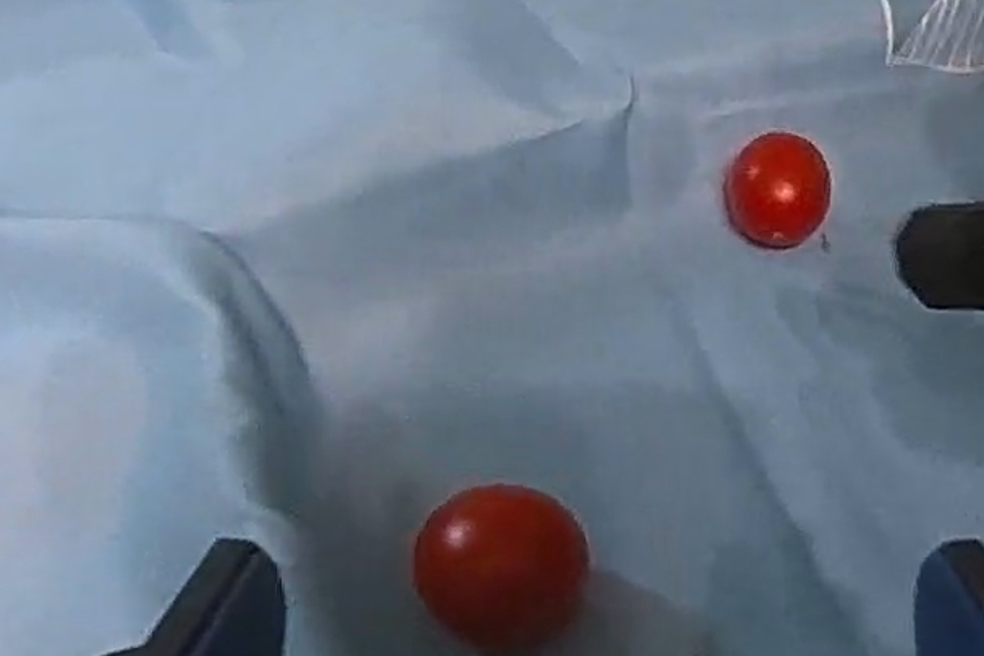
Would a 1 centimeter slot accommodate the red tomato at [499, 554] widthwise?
no

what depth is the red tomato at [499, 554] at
roughly 16.8 centimeters

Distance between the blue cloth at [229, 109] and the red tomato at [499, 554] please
roughly 14.7 centimeters

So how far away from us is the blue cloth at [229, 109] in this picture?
roughly 24.6 centimeters

